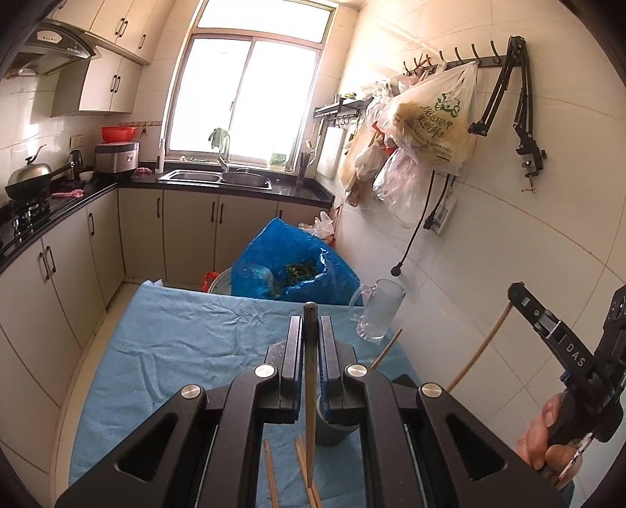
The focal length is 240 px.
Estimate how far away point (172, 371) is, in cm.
36.6
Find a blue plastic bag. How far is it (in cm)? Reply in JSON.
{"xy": [259, 274], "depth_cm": 83.3}
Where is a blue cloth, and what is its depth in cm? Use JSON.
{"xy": [172, 339], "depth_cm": 43.1}
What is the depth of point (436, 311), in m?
0.619
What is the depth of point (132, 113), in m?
1.265
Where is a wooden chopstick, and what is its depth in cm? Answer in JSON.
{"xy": [268, 452], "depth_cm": 28.8}
